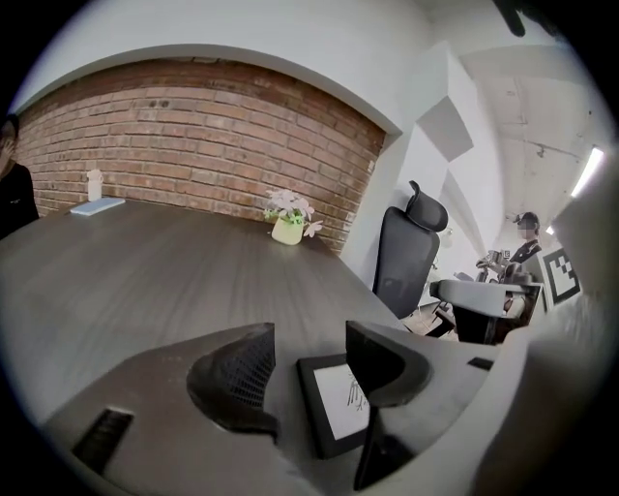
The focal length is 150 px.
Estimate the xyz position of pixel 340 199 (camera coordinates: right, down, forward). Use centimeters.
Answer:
(16.8, -25.9, 74.1)

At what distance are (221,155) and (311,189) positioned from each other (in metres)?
0.427

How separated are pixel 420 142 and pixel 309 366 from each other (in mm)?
937

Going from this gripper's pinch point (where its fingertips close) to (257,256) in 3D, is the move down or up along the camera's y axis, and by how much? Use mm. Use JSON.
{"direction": "up", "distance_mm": 32}

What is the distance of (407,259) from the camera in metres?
0.570

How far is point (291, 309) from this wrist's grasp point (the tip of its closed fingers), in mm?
149

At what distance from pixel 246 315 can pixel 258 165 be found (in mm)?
592

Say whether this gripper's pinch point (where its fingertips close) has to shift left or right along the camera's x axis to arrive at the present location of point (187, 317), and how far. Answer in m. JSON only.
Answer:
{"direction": "left", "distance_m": 0.174}

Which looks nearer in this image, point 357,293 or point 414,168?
point 357,293

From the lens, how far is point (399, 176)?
57.0 cm

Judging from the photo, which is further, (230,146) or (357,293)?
(230,146)

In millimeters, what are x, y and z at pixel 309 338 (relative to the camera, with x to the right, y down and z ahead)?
(1, 136, 198)

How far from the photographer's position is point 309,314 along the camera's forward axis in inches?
9.65

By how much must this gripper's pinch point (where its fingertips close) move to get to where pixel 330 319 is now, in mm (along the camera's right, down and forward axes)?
(30, 76, 138)

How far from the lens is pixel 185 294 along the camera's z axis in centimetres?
18.2

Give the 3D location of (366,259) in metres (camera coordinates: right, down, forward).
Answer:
(0.284, 0.055, 0.700)

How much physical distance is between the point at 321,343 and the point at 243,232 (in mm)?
425

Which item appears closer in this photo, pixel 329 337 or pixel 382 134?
pixel 329 337

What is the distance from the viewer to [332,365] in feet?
0.505

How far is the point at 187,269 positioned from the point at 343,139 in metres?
0.797

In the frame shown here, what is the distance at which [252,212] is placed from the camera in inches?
24.91

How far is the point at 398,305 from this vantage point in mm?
624

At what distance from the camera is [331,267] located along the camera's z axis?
45.3 cm

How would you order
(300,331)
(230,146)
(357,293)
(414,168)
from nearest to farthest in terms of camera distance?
(300,331), (357,293), (230,146), (414,168)

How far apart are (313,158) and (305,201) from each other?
0.283 m

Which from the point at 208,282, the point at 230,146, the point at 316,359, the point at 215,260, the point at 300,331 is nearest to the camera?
the point at 316,359

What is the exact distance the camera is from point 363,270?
722mm
